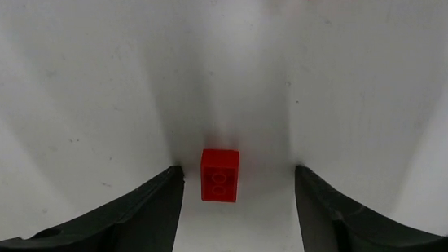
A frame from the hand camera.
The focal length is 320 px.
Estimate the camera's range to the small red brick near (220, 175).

139 mm

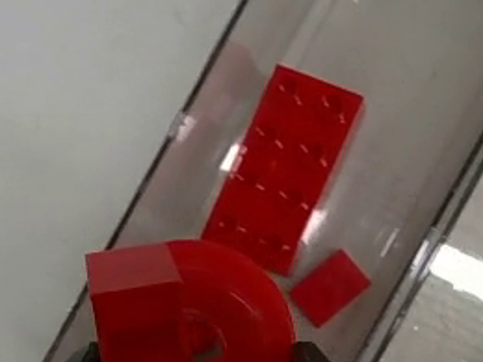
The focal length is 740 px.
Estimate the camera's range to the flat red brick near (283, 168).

238 mm

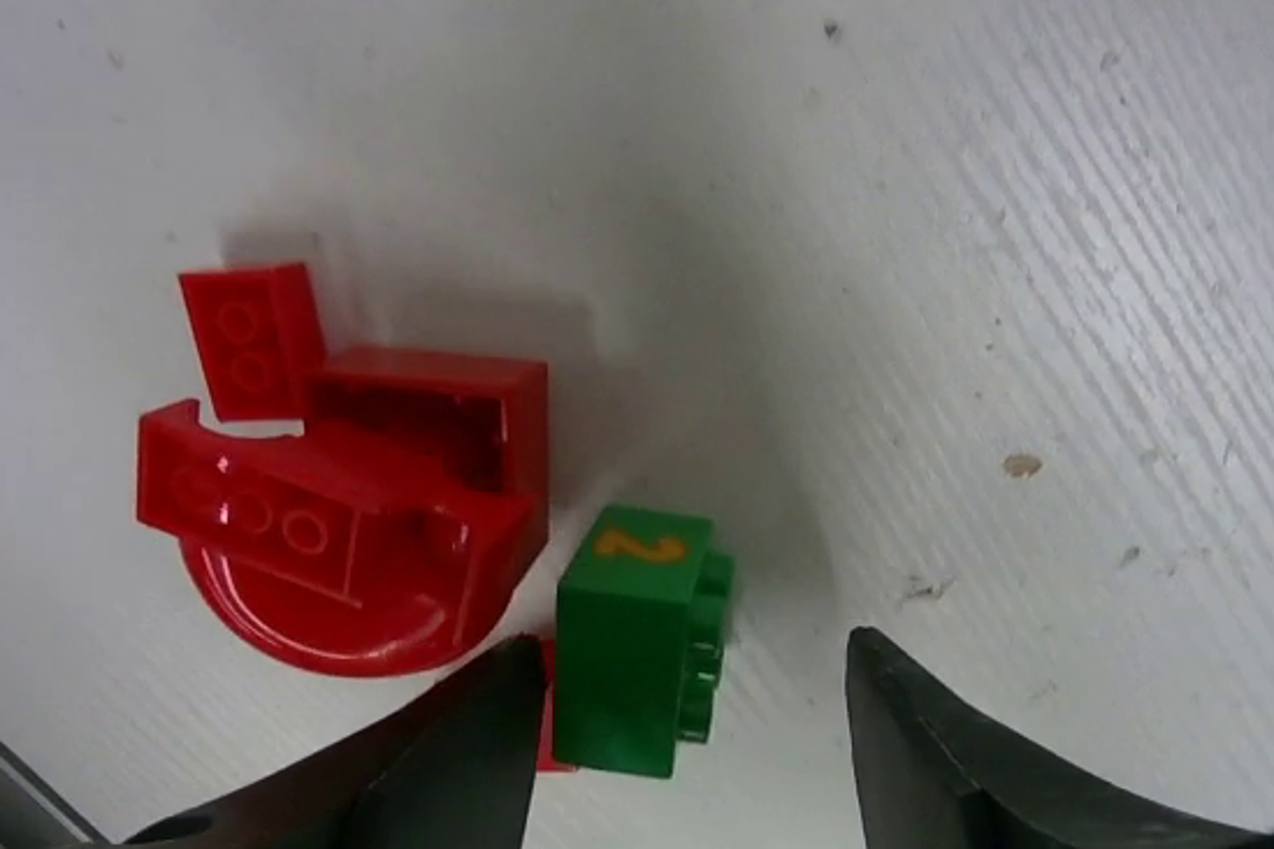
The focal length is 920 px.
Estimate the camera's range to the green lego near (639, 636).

131 mm

